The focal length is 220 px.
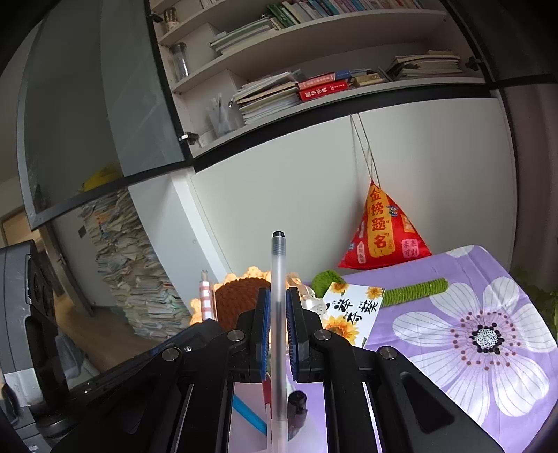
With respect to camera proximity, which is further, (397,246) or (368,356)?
(397,246)

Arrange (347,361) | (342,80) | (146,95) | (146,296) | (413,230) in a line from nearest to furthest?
(347,361), (413,230), (342,80), (146,95), (146,296)

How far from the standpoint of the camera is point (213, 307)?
166 millimetres

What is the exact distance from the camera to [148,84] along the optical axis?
49.4 centimetres

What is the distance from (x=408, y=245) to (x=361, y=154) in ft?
0.837

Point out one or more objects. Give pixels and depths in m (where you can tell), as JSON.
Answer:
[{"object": "clear pen", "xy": [278, 313]}, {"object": "purple flower cloth", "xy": [487, 348]}, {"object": "black-capped pen", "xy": [296, 404], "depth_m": 0.084}]

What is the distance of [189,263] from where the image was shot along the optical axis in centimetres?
68.0

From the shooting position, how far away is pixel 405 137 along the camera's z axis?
43.0 cm

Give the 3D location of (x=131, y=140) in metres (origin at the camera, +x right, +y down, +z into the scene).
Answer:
(-0.512, -0.342, 0.570)

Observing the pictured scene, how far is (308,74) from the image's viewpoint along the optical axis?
66.0 cm

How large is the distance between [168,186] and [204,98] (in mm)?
328

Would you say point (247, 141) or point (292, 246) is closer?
point (247, 141)

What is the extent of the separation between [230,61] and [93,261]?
2.369 m

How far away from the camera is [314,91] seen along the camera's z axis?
45.8 cm

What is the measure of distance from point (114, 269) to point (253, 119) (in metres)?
1.175

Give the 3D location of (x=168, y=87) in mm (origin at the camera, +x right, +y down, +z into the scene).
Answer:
(-358, -498, 515)

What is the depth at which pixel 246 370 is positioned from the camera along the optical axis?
6.5 cm

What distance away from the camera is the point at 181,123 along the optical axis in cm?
58.0
